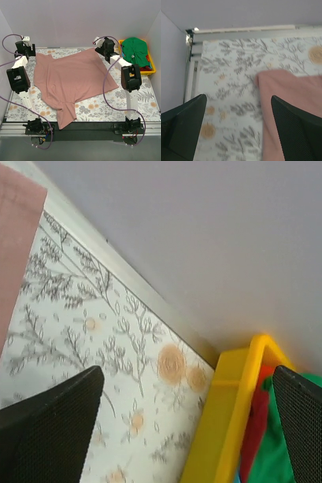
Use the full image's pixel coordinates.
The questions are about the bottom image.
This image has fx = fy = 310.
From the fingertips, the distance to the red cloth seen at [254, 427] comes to 15.1 centimetres.
